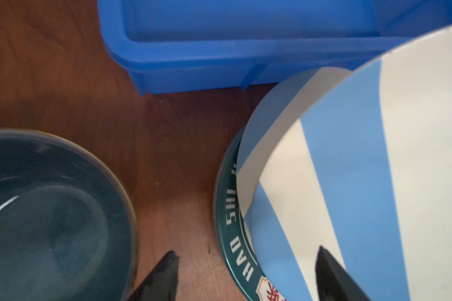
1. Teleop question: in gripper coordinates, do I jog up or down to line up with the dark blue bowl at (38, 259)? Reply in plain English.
In the tool frame, the vertical direction toward the dark blue bowl at (38, 259) is down.
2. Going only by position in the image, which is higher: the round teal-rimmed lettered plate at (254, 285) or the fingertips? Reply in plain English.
The fingertips are higher in the image.
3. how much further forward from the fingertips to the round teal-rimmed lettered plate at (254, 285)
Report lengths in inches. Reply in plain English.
The approach-axis offset between the TCP and the round teal-rimmed lettered plate at (254, 285) is 2.5 inches.
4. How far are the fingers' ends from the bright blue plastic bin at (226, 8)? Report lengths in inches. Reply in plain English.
The bright blue plastic bin at (226, 8) is located 9.3 inches from the end effector's fingertips.
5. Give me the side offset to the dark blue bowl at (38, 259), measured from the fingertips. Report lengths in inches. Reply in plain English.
Taken left-right from the claw, the dark blue bowl at (38, 259) is located 6.1 inches left.
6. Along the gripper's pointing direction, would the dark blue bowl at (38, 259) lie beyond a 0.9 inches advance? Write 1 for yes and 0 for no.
1
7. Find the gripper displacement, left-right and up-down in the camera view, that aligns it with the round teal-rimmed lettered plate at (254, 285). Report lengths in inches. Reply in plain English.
In the wrist camera view, aligning the jaws with the round teal-rimmed lettered plate at (254, 285) takes a move of 0.3 inches right and 4.8 inches down.
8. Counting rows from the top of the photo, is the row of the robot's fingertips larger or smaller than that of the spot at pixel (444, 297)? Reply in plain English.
The row number is smaller for the robot's fingertips.
